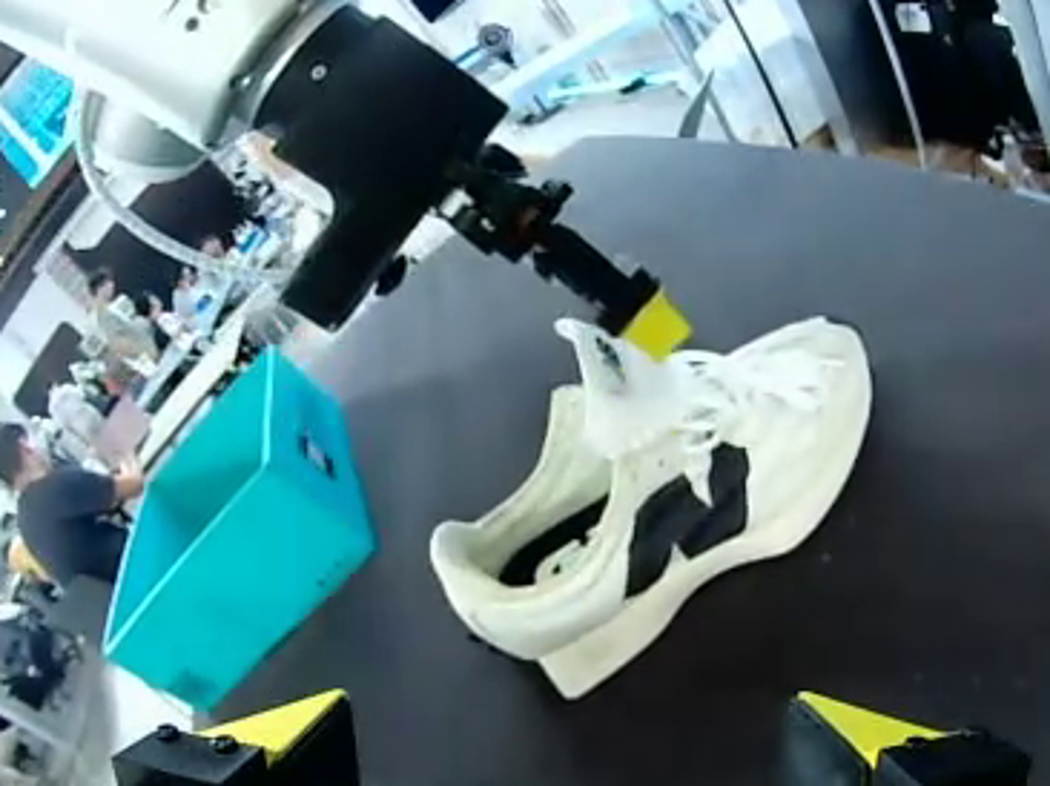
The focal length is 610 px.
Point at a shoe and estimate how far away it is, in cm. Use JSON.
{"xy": [689, 466], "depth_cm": 30.6}
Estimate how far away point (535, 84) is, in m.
1.887
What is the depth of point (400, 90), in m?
0.172
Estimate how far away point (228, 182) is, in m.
5.052
